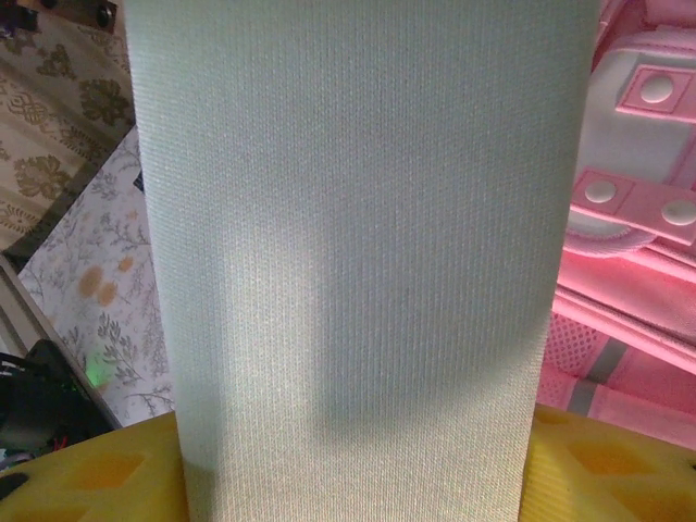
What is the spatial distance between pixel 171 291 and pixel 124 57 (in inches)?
27.80

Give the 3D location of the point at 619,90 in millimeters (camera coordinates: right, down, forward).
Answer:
(138, -87, 216)

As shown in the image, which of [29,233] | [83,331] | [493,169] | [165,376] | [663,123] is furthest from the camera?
[29,233]

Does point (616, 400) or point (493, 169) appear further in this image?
point (616, 400)

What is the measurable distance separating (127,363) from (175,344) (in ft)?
1.38

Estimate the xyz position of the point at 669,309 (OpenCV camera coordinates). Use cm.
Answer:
(14.4, 2.2, 18.9)

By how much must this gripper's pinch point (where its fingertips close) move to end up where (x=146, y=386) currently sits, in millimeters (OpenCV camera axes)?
(-196, 84, 308)

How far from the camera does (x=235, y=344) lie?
6.1cm

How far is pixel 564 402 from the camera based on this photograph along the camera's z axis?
8.27 inches

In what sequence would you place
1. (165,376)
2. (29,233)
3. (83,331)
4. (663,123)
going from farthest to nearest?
(29,233) → (83,331) → (165,376) → (663,123)

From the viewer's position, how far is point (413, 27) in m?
0.05

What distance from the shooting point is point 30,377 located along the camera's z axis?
0.41 m

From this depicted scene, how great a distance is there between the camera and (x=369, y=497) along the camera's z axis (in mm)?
65

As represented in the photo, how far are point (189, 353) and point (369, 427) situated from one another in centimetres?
2.9

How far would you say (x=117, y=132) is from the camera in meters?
0.66

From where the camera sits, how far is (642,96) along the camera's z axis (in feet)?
0.68

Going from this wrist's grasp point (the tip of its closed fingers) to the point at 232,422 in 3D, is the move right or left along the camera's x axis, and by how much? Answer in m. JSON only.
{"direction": "left", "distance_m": 0.019}

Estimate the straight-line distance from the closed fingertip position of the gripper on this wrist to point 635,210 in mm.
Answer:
170

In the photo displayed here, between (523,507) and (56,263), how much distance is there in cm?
62.3

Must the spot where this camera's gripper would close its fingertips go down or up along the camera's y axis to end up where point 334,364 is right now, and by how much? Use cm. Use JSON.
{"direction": "up", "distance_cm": 2.1}

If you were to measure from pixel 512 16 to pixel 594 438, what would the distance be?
67 mm

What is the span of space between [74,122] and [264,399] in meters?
0.70

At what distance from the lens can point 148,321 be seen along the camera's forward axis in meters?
0.43

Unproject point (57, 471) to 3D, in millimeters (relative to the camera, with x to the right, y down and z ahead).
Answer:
(-45, 32, 64)

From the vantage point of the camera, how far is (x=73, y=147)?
61.9cm

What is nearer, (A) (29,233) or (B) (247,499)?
(B) (247,499)

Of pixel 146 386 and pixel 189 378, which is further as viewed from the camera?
pixel 146 386
